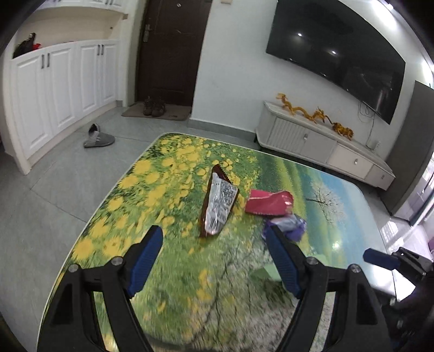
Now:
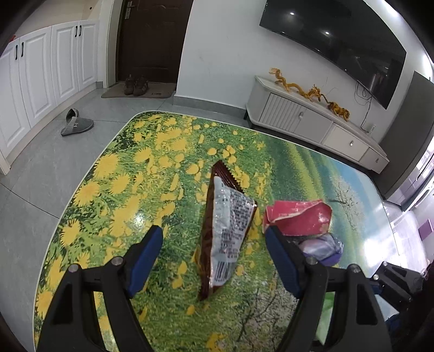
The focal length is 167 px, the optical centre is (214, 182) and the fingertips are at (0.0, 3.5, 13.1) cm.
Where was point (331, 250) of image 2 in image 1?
[293, 224]
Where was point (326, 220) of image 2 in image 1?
[290, 203]
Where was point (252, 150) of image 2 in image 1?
[245, 162]
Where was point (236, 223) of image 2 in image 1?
[224, 199]
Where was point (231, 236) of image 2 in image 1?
[220, 207]
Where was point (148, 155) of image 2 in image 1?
[172, 162]
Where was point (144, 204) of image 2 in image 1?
[168, 190]
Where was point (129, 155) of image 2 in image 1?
[158, 161]
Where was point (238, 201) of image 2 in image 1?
[226, 186]
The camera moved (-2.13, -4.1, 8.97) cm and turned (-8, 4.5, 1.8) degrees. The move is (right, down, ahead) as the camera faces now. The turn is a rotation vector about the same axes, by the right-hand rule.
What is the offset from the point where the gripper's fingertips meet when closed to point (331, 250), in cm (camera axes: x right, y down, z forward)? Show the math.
Same point in image 1: (293, 224)
Lens distortion: too large to triangulate
Depth ~ 12.0 cm
Right of the camera ~ 11.1 cm
Down from the camera ~ 6.5 cm
Offset = (right, down, depth) - fingertips = (11.1, 6.5, 12.0) - (0.0, 3.5, 13.1) = (11.1, 3.0, -1.1) cm
Between the fingers? no
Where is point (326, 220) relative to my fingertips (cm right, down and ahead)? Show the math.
Same point in image 1: (290, 203)
Lens distortion: too large to triangulate
Depth ~ 13.2 cm
Right of the camera ~ 10.9 cm
Down from the camera ~ 3.7 cm
Offset = (right, down, depth) - fingertips = (10.9, 3.7, 13.2) - (0.0, 3.5, 13.1) = (10.9, 0.2, 0.1) cm
Between the fingers? no
